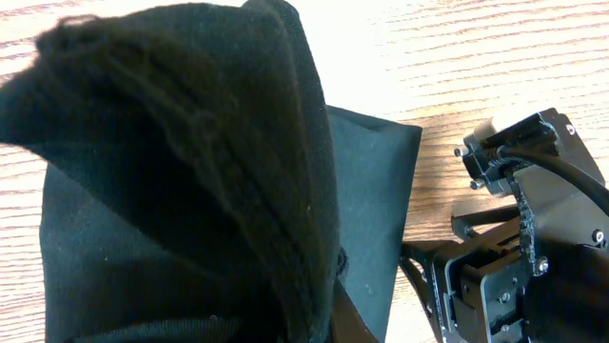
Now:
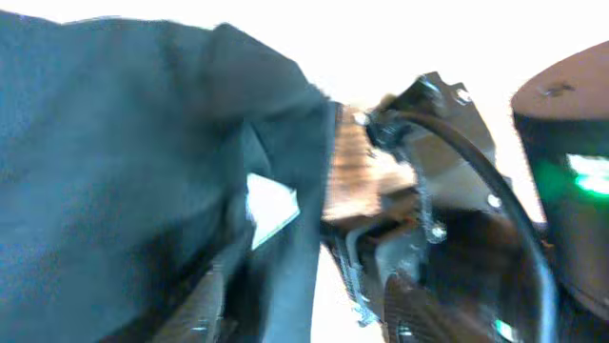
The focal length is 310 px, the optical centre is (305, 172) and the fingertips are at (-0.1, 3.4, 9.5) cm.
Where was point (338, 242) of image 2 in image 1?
[433, 268]
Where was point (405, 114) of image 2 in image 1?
[517, 151]
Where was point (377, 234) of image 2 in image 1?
[479, 265]
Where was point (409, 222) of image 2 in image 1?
[509, 253]
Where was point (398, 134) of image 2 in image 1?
[501, 167]
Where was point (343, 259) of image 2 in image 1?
[437, 286]
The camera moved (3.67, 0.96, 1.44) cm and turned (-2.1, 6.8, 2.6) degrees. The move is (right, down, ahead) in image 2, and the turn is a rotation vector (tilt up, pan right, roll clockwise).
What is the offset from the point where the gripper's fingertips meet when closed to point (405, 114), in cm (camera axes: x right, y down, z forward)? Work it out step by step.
In image 1: (517, 151)
Lens distortion: small
With the camera's turn undone = (517, 151) rotated by (2.1, -6.8, -2.6) degrees = (466, 133)
Parallax in x = 466 - 405 = 61 px
Pixels from centre = 466 - 305 = 161 px
Depth = (focal length × move right - pixels from centre × move ahead) / parallax = (310 × 3.67 - 161 × 1.44) / 61 = (1137.7 - 231.84) / 61 = 905.86 / 61 = 14.9 cm
Right of the camera = (x - centre x) × depth / focal length = (405 - 305) × 14.9 / 310 = 4.8 cm
Down from the camera = (y - centre y) × depth / focal length = (114 - 172) × 14.9 / 310 = -2.8 cm
From the fingertips = (right, down, depth) - fingertips = (4.8, -2.8, 14.9) - (-0.1, 3.4, 9.5) = (4.9, -6.2, 5.4) cm
Between the fingers? no
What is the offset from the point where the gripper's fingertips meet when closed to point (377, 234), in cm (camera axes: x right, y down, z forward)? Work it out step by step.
In image 1: (479, 265)
Lens distortion: small
With the camera's turn undone = (479, 265) rotated by (2.1, -6.8, -2.6) degrees = (436, 241)
Parallax in x = 436 - 377 = 59 px
Pixels from centre = 436 - 305 = 131 px
Depth = (focal length × move right - pixels from centre × move ahead) / parallax = (310 × 3.67 - 131 × 1.44) / 59 = (1137.7 - 188.64) / 59 = 949.06 / 59 = 16.1 cm
Right of the camera = (x - centre x) × depth / focal length = (377 - 305) × 16.1 / 310 = 3.7 cm
Down from the camera = (y - centre y) × depth / focal length = (234 - 172) × 16.1 / 310 = 3.2 cm
From the fingertips = (right, down, depth) - fingertips = (3.7, 3.2, 16.1) - (-0.1, 3.4, 9.5) = (3.8, -0.2, 6.6) cm
Between the fingers? no
